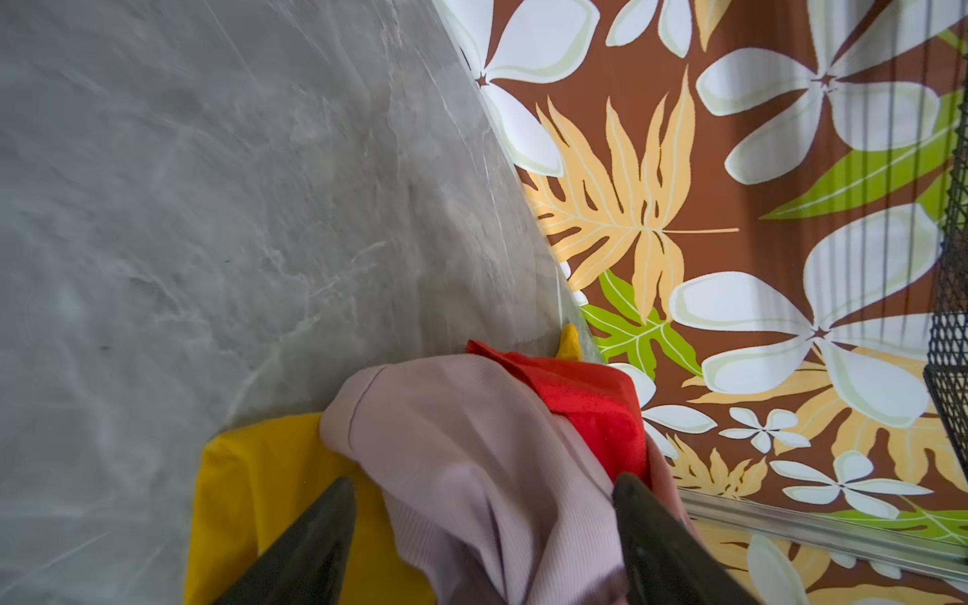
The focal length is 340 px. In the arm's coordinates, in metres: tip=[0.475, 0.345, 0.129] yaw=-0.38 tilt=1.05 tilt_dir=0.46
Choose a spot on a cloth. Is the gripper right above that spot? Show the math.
Cloth: pixel (267, 471)
Going straight down, the gripper lands at: (363, 465)
Error right in the image ≈ -0.025 m
Error up in the image ≈ -0.001 m
Image right, in the arm's axes = (cos(yaw), sin(yaw)) = (cos(-0.38), sin(-0.38)) = (0.929, -0.371)
Image up, in the arm's axes = (-sin(yaw), cos(yaw)) = (0.371, 0.929)
Move = error right · image right + error up · image up = -0.025 · (0.929, -0.371) + (-0.001) · (0.371, 0.929) = (-0.024, 0.008) m
Goal = tip + move = (0.475, 0.345) + (-0.024, 0.008) = (0.451, 0.353) m
Length of the move = √((-0.024)² + 0.008²) = 0.025 m
Lined up (within 0.02 m)? 0.025 ≥ 0.02, so no
